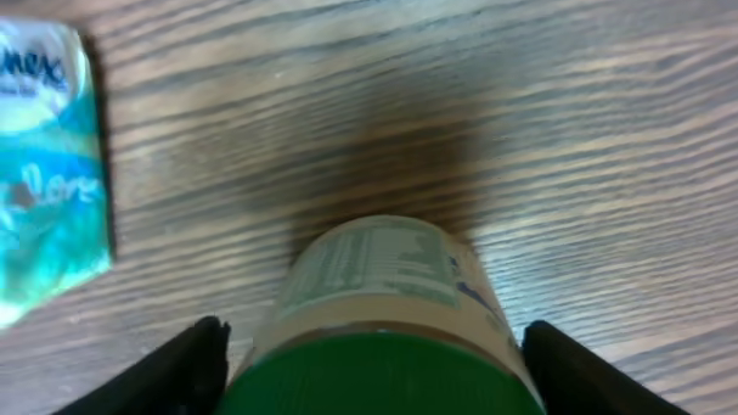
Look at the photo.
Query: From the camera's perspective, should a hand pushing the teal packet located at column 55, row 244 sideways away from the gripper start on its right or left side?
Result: right
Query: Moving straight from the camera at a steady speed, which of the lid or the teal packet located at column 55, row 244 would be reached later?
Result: the teal packet
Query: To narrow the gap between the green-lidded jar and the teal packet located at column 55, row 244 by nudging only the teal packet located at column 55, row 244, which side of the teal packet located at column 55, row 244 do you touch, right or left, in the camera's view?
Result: left
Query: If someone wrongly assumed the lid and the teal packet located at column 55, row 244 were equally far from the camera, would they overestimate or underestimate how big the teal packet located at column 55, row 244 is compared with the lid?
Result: underestimate
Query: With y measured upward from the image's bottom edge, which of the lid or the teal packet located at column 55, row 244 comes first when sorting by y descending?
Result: the teal packet
